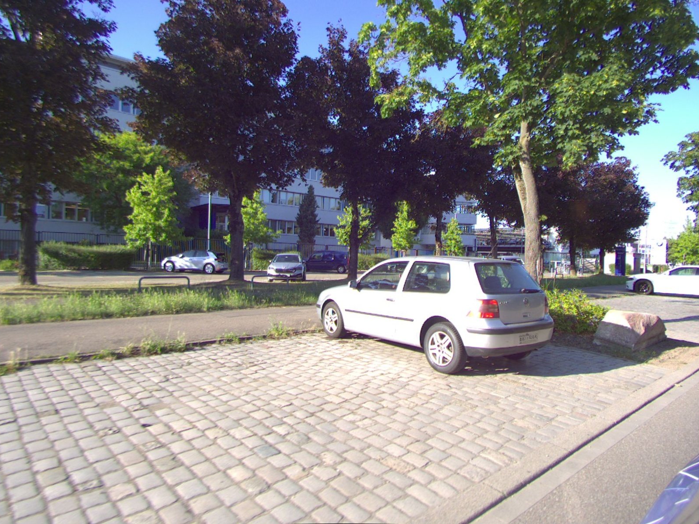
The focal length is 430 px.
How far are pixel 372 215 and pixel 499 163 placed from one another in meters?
10.8

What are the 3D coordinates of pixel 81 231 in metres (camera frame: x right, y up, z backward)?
(-25.74, 2.86, -41.40)

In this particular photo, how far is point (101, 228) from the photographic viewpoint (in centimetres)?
3682

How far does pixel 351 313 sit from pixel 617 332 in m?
4.52

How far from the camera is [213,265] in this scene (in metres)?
28.1

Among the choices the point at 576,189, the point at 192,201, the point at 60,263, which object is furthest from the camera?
the point at 192,201

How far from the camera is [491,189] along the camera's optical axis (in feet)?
90.8

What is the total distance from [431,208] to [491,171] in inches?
285

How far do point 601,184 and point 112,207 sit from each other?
41.6 meters

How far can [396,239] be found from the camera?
43698mm

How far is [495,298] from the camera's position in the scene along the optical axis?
5.25 metres

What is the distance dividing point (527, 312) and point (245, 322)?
15.8 ft

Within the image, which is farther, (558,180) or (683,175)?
(683,175)

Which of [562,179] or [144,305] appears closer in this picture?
[144,305]

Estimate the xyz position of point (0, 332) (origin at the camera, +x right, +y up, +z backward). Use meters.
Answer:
(-5.16, -1.00, -6.37)

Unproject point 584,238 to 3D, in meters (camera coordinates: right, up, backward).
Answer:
(20.38, 1.96, -37.86)

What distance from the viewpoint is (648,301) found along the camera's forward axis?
53.2ft

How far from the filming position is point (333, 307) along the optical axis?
7562 mm

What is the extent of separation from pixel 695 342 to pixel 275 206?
49766 millimetres

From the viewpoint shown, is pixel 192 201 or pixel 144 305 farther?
pixel 192 201

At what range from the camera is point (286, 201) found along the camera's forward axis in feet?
184

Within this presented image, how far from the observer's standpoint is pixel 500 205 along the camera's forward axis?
92.9 ft

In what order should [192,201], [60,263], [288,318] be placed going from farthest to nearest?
1. [192,201]
2. [60,263]
3. [288,318]
